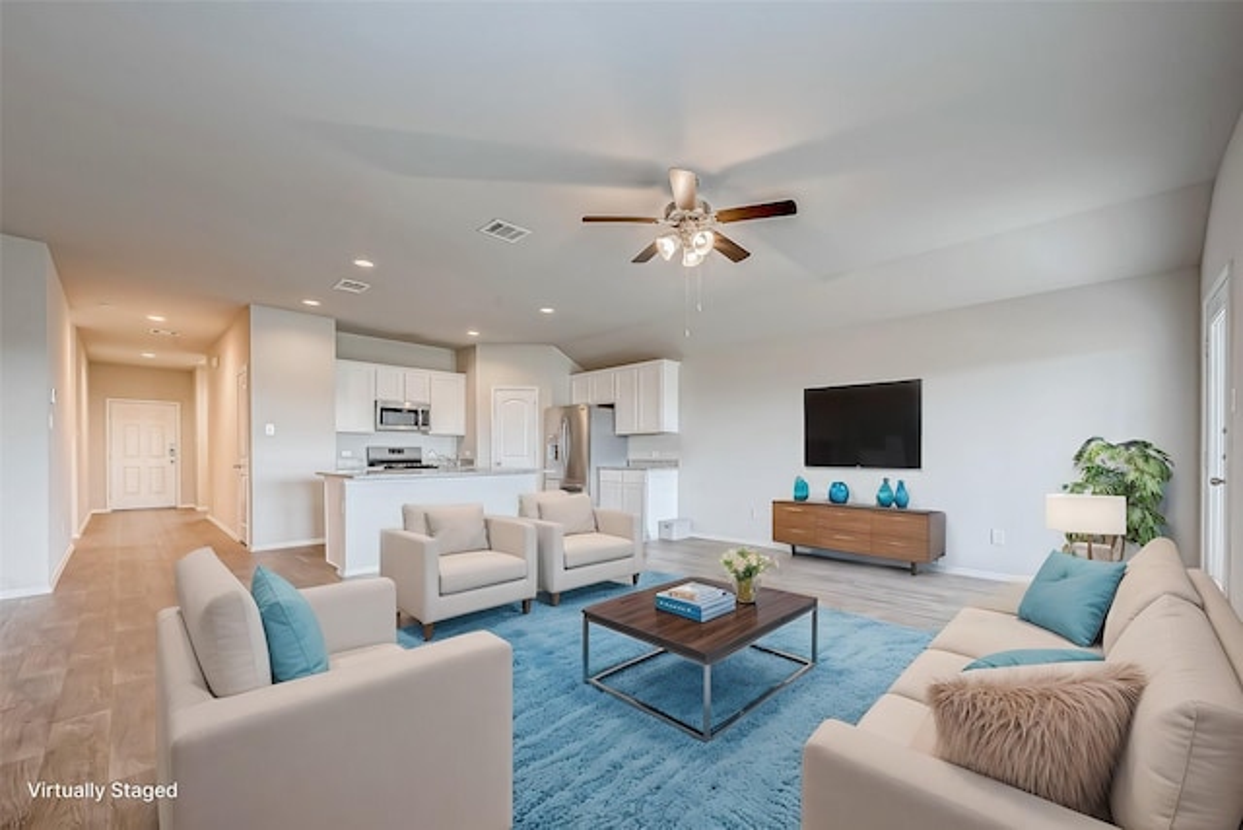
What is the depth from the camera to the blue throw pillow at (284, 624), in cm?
153.9
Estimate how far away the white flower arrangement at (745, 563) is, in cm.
282.0
